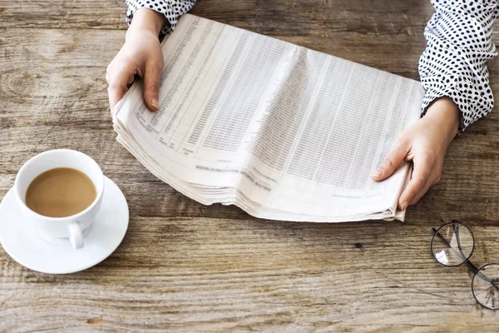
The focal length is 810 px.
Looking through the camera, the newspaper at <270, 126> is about 0.99 metres away.
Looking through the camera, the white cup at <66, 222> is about 0.83 metres away.
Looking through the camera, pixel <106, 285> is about 0.86 metres away.
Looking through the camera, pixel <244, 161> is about 0.94 metres away.
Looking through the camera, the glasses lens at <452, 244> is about 0.94 metres away.
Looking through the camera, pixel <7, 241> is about 0.87 metres away.
